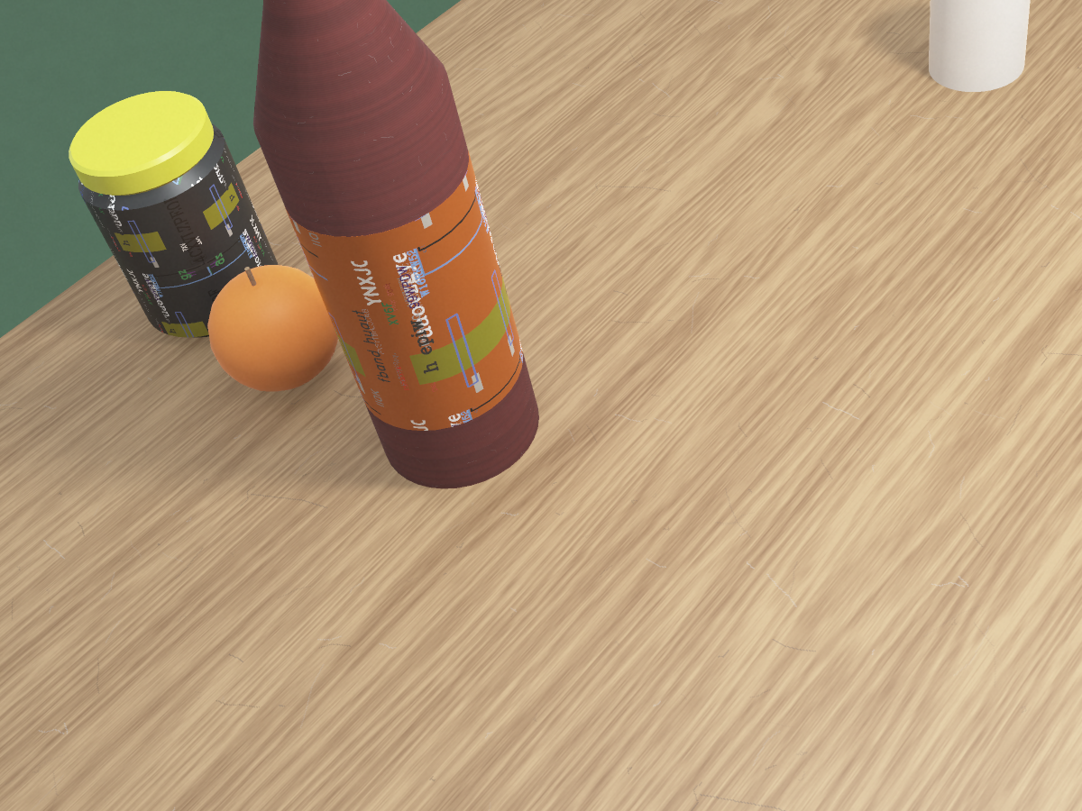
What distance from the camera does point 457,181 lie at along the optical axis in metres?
0.51

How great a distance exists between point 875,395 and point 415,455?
0.688 ft

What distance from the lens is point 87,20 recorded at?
9.902 feet

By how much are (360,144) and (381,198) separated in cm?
2.4

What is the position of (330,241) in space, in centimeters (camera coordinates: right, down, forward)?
(-8.1, -6.3, 50.7)

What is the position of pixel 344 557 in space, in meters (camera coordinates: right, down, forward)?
(-0.088, 0.068, 0.591)

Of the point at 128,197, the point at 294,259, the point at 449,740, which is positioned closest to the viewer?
the point at 449,740

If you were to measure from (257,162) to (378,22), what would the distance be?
377 millimetres

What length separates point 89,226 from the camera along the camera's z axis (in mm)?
2437

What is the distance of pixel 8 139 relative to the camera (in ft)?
8.90

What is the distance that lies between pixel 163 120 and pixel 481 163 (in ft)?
0.64

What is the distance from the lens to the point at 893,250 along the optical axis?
0.66 m

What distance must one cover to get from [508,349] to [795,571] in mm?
154

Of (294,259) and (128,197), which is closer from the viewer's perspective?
(128,197)

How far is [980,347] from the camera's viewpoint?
23.89 inches

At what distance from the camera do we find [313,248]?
518 millimetres

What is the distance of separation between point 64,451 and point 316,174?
0.27 meters

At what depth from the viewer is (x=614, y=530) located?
1.880ft

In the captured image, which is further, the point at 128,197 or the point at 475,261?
the point at 128,197

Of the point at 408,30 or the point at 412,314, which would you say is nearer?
the point at 408,30

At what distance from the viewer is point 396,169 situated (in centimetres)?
48.4

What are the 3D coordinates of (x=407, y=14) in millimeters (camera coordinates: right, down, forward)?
(-279, -815, 2762)

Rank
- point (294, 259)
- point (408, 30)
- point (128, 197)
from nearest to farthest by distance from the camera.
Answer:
point (408, 30), point (128, 197), point (294, 259)
